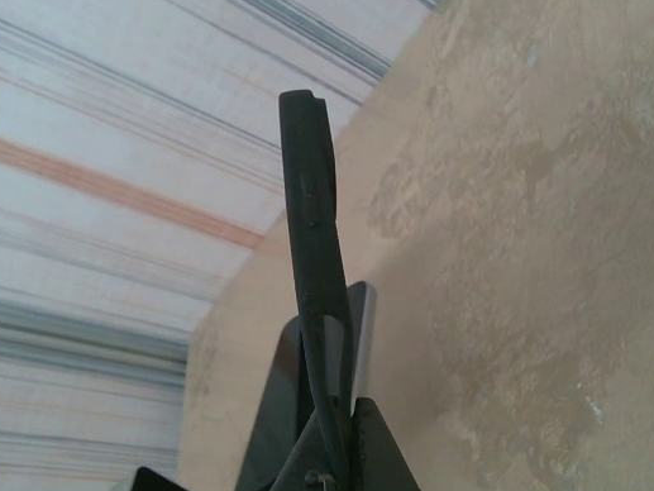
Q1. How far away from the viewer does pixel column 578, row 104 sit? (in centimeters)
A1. 26.8

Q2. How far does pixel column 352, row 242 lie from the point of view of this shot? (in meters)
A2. 0.436

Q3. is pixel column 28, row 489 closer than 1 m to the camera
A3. Yes

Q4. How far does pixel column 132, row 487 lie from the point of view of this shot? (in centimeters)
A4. 24.6

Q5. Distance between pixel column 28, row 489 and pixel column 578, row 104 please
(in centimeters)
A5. 71.3

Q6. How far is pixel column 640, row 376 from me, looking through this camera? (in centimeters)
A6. 19.7

